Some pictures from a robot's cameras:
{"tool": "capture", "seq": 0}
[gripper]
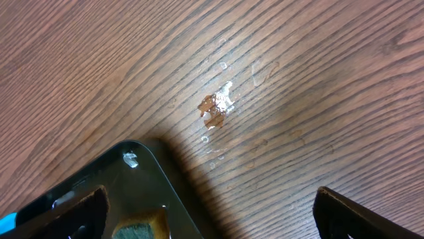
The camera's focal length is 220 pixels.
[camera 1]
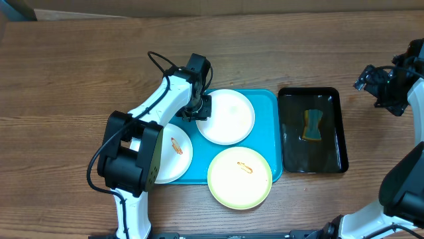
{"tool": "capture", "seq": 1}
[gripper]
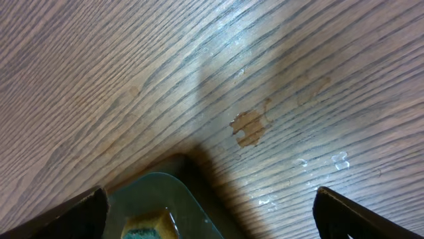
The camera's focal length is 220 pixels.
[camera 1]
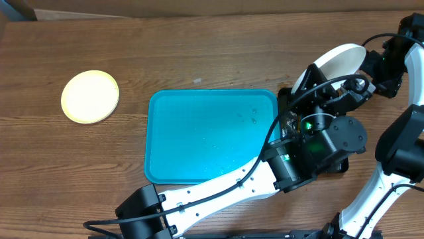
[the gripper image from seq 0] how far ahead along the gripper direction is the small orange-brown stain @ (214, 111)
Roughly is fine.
117 mm
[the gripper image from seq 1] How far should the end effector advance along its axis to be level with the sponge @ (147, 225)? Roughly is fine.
79 mm
